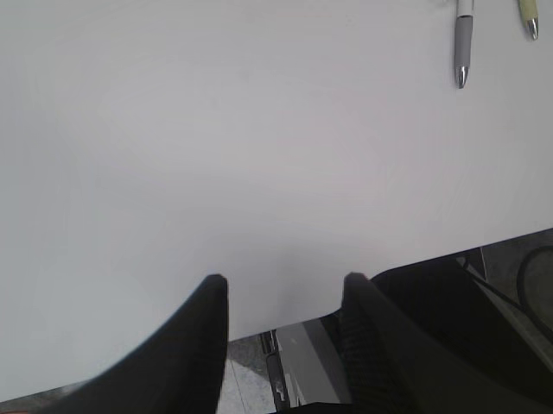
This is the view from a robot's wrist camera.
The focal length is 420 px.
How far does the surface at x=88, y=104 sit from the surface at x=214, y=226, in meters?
0.132 m
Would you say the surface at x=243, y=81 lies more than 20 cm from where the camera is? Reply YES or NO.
YES
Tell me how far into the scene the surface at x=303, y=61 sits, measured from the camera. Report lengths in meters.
0.336 m
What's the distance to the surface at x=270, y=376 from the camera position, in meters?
1.138 m
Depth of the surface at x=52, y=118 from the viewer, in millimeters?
321 mm
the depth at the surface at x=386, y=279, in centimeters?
36.3 cm
